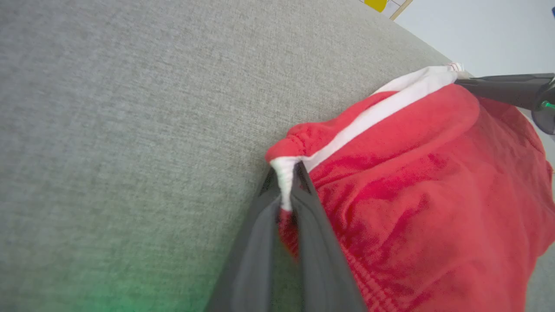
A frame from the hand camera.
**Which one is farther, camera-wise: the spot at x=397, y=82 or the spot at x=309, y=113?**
The spot at x=397, y=82

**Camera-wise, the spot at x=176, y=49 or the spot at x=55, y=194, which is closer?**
The spot at x=55, y=194

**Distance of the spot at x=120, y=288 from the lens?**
~6.6cm

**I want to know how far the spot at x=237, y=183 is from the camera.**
~9.1cm

